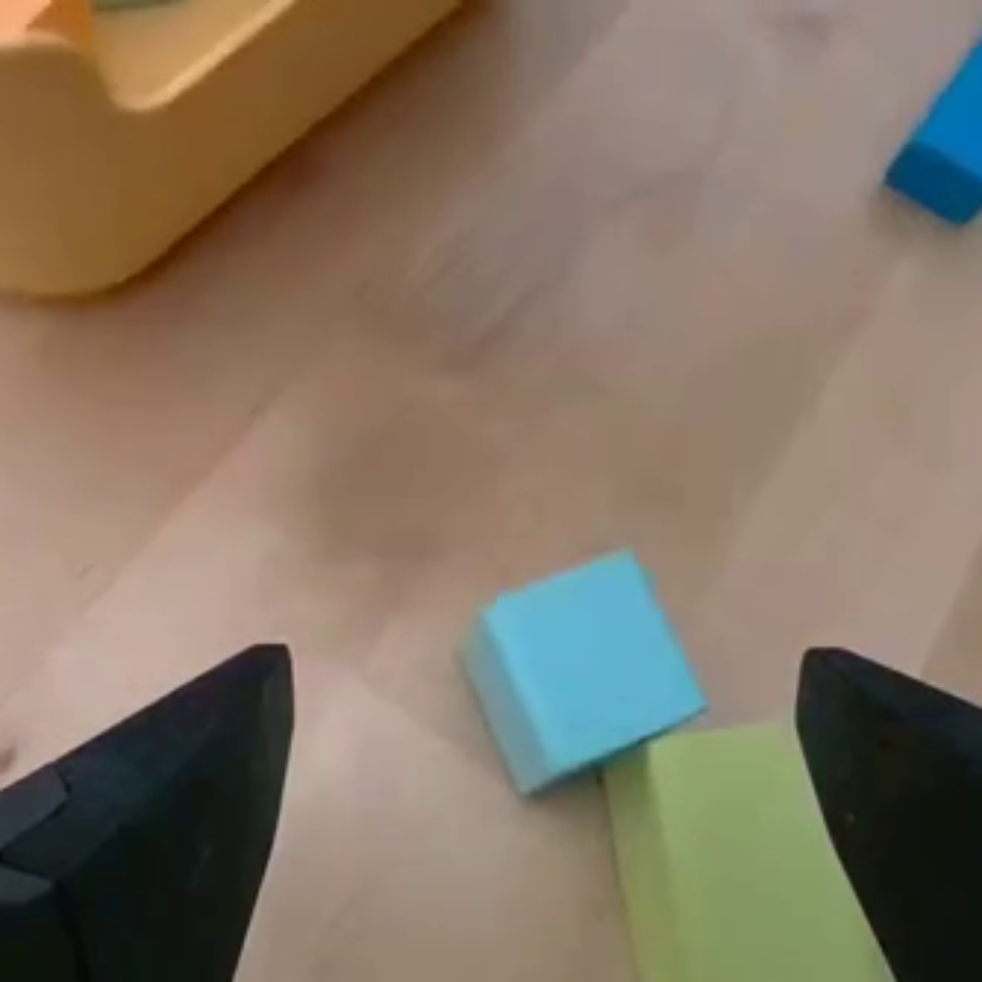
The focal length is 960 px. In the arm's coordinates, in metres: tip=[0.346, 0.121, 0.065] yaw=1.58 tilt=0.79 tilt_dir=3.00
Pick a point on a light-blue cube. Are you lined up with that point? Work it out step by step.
Light-blue cube: at (577, 662)
Going straight down, the gripper lands at: (455, 805)
Error right in the picture ≈ 0.015 m
Error up in the picture ≈ 0.018 m
Picture right, in the arm's axes = (cos(yaw), sin(yaw)) = (cos(1.58), sin(1.58)) = (-0.009, 1.000)
Picture up, in the arm's axes = (-sin(yaw), cos(yaw)) = (-1.000, -0.009)
Move = error right × picture right + error up × picture up = 0.015 × (-0.009, 1.000) + 0.018 × (-1.000, -0.009) = (-0.018, 0.015) m
Target = tip + move = (0.346, 0.121) + (-0.018, 0.015) = (0.328, 0.136) m
Distance to move = √((-0.018)² + 0.015²) = 0.023 m
Lined up (within 0.02 m)? 0.023 ≥ 0.02, so no
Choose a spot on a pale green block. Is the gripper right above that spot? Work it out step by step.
Pale green block: at (754, 942)
Going straight down, the gripper lands at: (455, 805)
Error right in the picture ≈ 0.041 m
Error up in the picture ≈ -0.024 m
Picture right, in the arm's axes = (cos(yaw), sin(yaw)) = (cos(1.58), sin(1.58)) = (-0.009, 1.000)
Picture up, in the arm's axes = (-sin(yaw), cos(yaw)) = (-1.000, -0.009)
Move = error right × picture right + error up × picture up = 0.041 × (-0.009, 1.000) + (-0.024) × (-1.000, -0.009) = (0.024, 0.041) m
Target = tip + move = (0.346, 0.121) + (0.024, 0.041) = (0.370, 0.162) m
Distance to move = √(0.024² + 0.041²) = 0.048 m
Lined up (within 0.02 m)? 0.048 ≥ 0.02, so no
